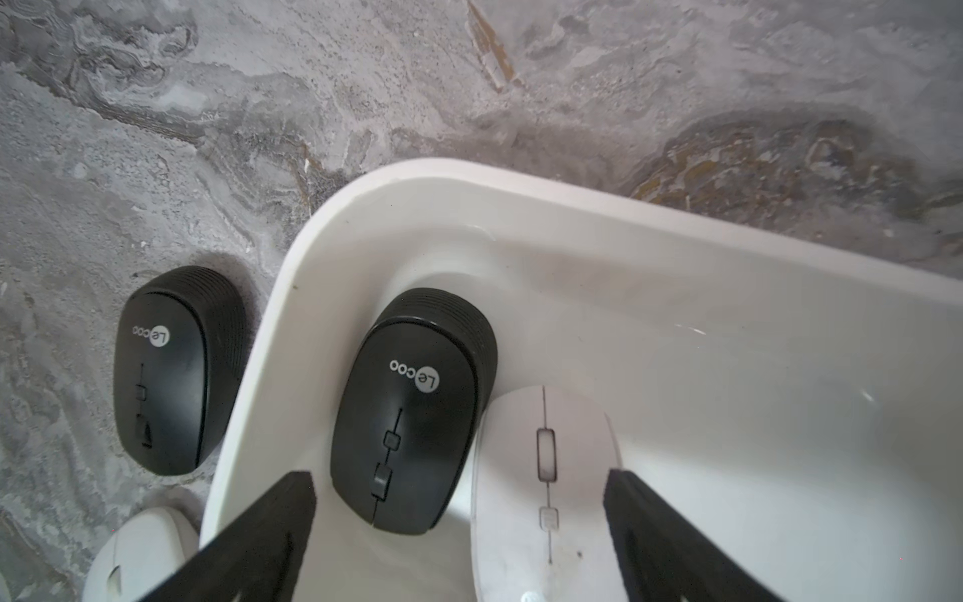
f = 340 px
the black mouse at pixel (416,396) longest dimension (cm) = 9.5
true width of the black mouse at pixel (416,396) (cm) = 5.5
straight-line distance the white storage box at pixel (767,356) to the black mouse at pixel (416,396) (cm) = 14.6
